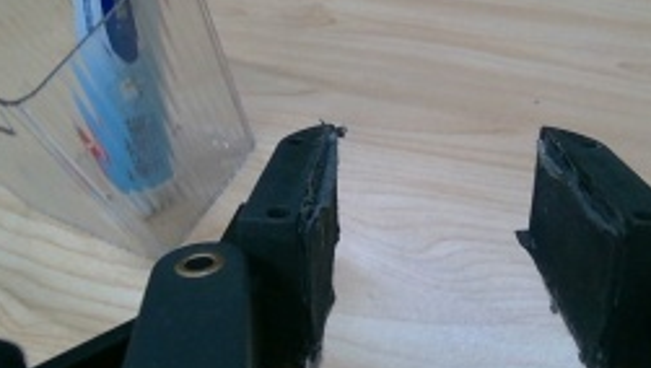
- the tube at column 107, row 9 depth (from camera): 20 cm
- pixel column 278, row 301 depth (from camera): 8 cm
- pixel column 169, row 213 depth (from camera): 26 cm
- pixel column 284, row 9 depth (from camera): 38 cm
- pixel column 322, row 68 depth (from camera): 33 cm
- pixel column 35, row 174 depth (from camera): 24 cm
